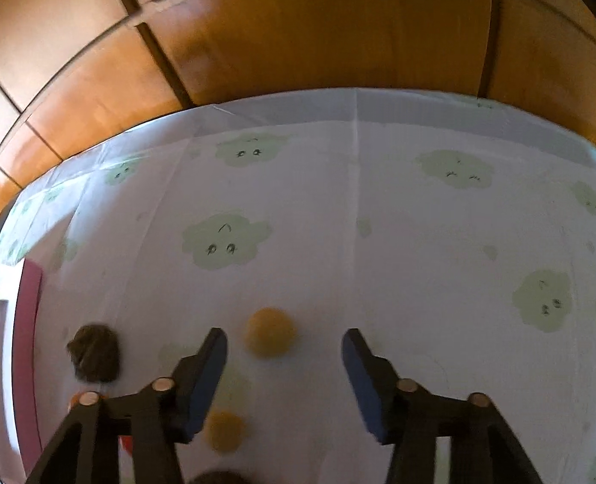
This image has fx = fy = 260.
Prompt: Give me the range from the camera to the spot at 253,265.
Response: around 16.4 centimeters

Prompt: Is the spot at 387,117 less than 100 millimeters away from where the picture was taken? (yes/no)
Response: no

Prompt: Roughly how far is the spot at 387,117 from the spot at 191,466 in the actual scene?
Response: around 30.7 centimeters

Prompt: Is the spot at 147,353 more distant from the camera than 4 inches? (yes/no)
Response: yes

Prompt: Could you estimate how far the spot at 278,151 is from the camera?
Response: around 21.2 centimeters

